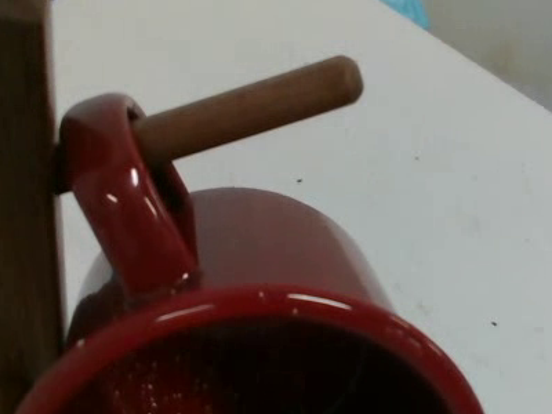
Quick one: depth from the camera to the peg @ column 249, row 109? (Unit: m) Along the camera's viewing axis, the peg @ column 249, row 109 is 0.154 meters out.
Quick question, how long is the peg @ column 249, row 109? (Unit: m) The maximum extent of the peg @ column 249, row 109 is roughly 0.045 meters.
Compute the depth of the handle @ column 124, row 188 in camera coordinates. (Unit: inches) The handle @ column 124, row 188 lies at roughly 6.1 inches from the camera.
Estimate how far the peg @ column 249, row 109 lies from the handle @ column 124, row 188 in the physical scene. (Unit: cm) Measured point to point, the handle @ column 124, row 188 and the peg @ column 249, row 109 are 2.7 centimeters apart.
